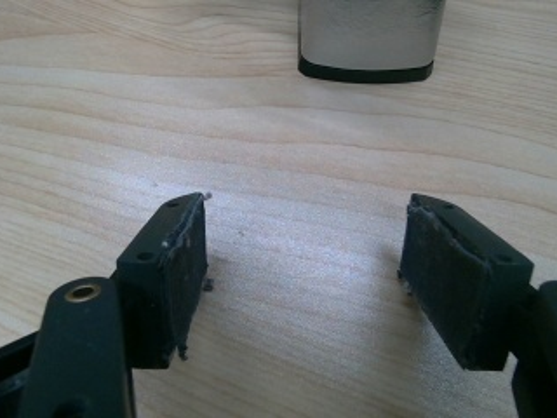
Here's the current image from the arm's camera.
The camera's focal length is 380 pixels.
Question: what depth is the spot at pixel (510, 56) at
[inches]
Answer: Maybe 6.2 in.

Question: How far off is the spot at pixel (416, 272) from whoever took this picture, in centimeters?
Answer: The depth is 8.8 cm.

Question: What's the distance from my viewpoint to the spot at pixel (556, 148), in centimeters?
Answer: Roughly 13.4 cm.

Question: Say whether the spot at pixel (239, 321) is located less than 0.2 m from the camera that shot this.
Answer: Yes

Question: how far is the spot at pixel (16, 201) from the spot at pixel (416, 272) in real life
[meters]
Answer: Estimated: 0.122 m.

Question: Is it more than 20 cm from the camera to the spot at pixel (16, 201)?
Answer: No

